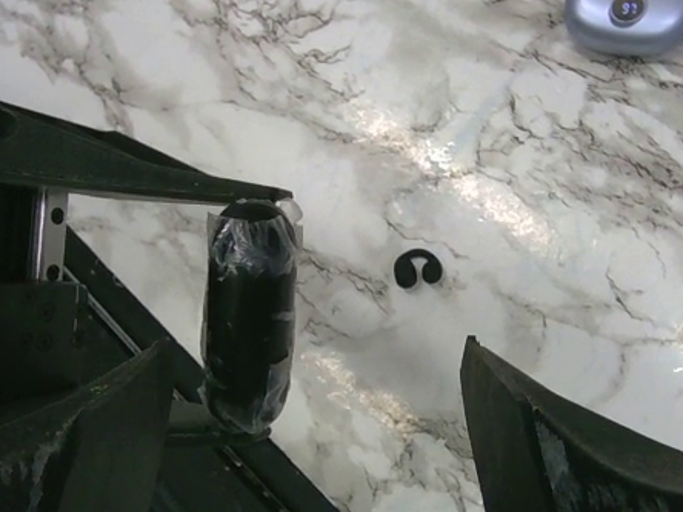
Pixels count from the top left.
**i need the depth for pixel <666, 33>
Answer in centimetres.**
29.9 cm.

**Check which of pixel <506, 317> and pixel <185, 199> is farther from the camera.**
Pixel <506, 317>.

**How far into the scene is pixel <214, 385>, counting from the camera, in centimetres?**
16.3 cm.

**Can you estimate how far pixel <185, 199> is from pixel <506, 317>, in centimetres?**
20.9 cm.

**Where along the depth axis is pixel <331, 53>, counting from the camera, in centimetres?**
38.7 cm.

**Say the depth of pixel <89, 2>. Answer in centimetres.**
46.4 cm.

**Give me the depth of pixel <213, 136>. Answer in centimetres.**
40.9 cm.

